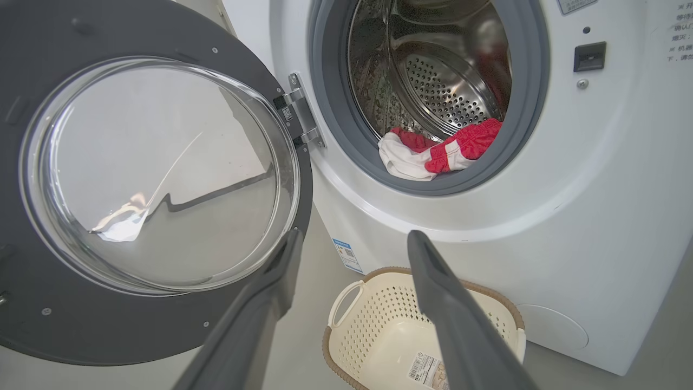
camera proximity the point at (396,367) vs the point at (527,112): the point at (527,112)
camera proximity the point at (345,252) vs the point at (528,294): the point at (528,294)
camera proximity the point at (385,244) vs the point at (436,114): the point at (385,244)
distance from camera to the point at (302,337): 601 millimeters
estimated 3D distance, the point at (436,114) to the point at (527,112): 402 millimeters
